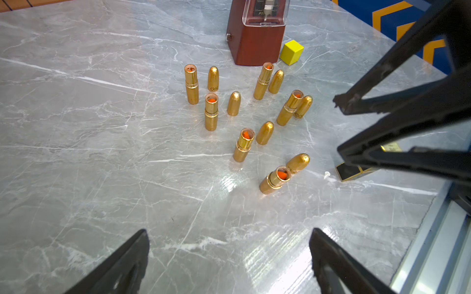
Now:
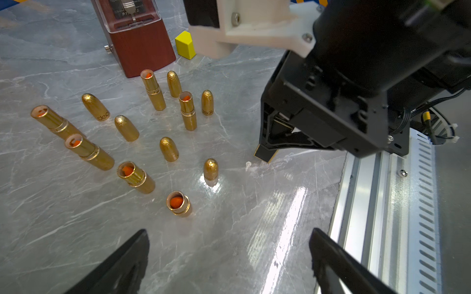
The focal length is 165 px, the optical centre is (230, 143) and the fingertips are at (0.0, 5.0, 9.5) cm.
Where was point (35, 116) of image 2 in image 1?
[186, 70]
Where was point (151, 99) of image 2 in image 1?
[256, 87]
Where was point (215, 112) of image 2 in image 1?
[304, 117]
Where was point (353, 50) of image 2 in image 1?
out of view
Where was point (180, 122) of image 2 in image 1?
[272, 115]
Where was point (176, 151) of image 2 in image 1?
[269, 137]
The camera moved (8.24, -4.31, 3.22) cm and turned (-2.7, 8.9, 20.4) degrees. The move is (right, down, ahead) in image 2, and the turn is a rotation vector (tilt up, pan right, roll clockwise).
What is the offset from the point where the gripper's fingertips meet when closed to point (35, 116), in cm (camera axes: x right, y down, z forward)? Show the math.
In image 1: (186, 70)
Lens distortion: small
Corrected for the turn = (186, 70) rotated by (2.7, -8.9, -20.4) degrees = (129, 82)
Parallax in x = 129 - 35 = 94 px
Pixels from centre = 129 - 230 = -101 px
Depth = (focal length * move right - pixels from centre * move ahead) / parallax = (165 * 8.24 - (-101) * 3.22) / 94 = (1359.6 - (-325.22)) / 94 = 1684.82 / 94 = 17.9 cm
Right of the camera = (x - centre x) * depth / focal length = (35 - 230) * 17.9 / 165 = -21.2 cm
Down from the camera = (y - centre y) * depth / focal length = (116 - 143) * 17.9 / 165 = -2.9 cm
Offset = (right, down, depth) - fingertips = (-21.2, -2.9, 17.9) - (0.0, 5.0, 9.5) = (-21.2, -7.9, 8.4) cm
Between the fingers? no
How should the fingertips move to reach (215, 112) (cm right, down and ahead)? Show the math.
In image 1: (304, 117)
Lens distortion: small
Corrected for the turn = (304, 117) rotated by (2.7, -8.9, -20.4) degrees = (262, 92)
Parallax in x = 262 - 215 = 47 px
Pixels from centre = 262 - 230 = 32 px
Depth = (focal length * move right - pixels from centre * move ahead) / parallax = (165 * 8.24 - 32 * 3.22) / 47 = (1359.6 - 103.04) / 47 = 1256.56 / 47 = 26.7 cm
Right of the camera: about -2.5 cm
Down from the camera: about -4.8 cm
Offset = (right, down, depth) - fingertips = (-2.5, -4.8, 26.7) - (0.0, 5.0, 9.5) = (-2.5, -9.8, 17.2) cm
Between the fingers? no
